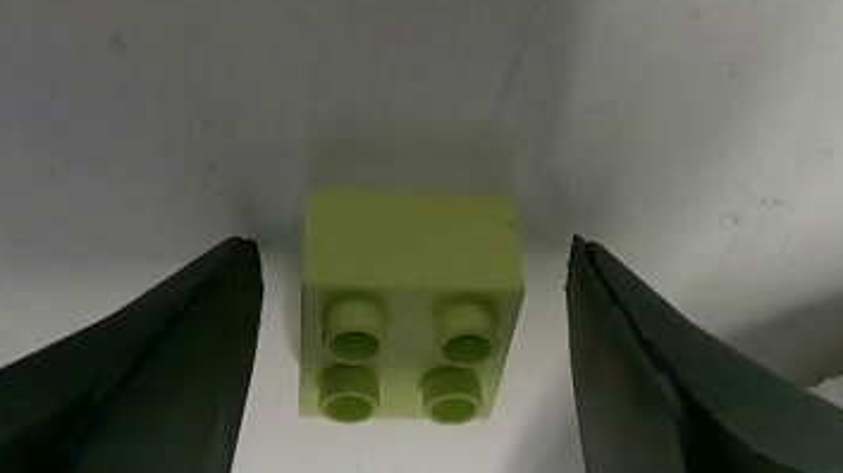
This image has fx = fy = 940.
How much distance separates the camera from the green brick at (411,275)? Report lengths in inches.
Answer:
5.2 inches
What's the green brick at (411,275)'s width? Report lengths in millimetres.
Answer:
31 millimetres
